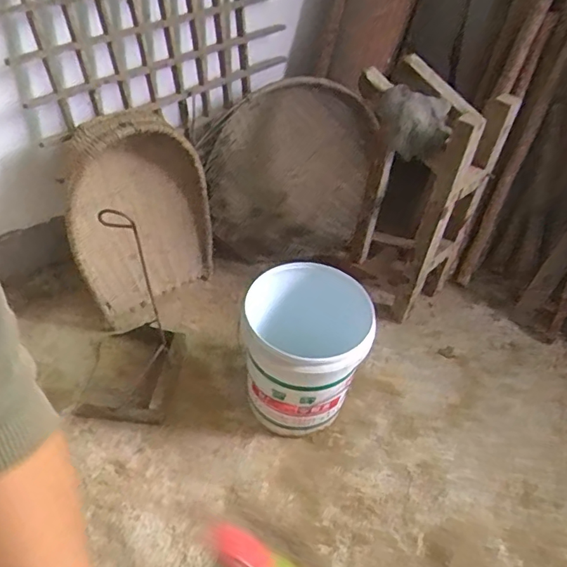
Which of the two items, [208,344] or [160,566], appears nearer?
[160,566]

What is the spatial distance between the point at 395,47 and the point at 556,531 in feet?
5.34

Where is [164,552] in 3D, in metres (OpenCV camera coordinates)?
(-0.254, 0.576, 1.082)

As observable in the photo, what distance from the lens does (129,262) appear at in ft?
5.06

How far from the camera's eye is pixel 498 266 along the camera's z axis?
1853 mm

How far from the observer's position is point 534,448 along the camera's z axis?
4.445 ft

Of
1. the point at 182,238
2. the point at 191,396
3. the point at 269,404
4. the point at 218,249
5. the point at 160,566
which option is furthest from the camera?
the point at 218,249

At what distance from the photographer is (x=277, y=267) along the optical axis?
1.29 m

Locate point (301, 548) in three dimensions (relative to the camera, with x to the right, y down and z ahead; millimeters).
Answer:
(40, 582, 1109)

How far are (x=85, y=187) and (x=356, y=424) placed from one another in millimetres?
997

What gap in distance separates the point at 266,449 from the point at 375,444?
0.28m

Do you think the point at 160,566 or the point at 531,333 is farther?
the point at 531,333

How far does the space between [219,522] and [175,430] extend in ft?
0.89

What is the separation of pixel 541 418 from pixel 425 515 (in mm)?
503

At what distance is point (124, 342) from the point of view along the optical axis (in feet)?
4.77

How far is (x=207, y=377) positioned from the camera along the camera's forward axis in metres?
1.43

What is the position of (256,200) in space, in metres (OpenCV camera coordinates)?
(-0.098, -0.300, 1.832)

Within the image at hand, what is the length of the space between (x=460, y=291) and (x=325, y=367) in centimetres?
96.2

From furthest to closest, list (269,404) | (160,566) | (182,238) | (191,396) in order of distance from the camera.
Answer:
(182,238) > (191,396) > (269,404) > (160,566)

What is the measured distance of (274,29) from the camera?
1.75m

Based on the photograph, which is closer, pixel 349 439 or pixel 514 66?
pixel 349 439

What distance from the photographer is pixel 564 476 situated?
1.28m

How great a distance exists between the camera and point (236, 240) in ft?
5.89
